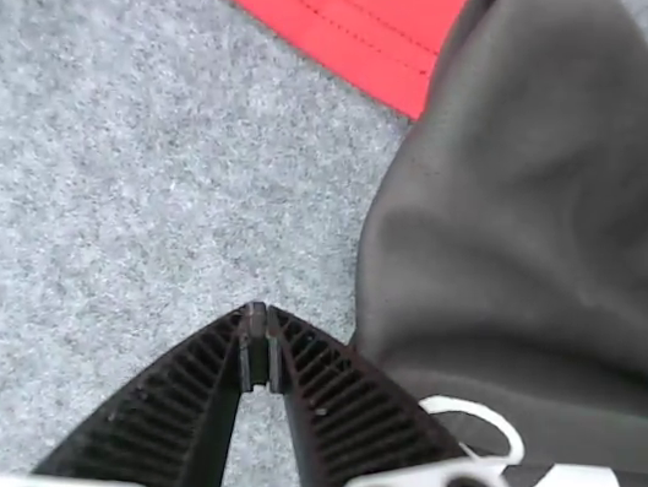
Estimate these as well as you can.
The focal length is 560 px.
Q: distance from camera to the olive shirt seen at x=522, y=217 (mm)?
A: About 151 mm from the camera.
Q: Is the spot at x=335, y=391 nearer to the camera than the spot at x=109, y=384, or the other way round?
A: Going with the spot at x=335, y=391.
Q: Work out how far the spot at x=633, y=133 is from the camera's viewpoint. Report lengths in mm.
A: Somewhere near 145 mm.
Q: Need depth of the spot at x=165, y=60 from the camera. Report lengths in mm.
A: Depth: 149 mm.
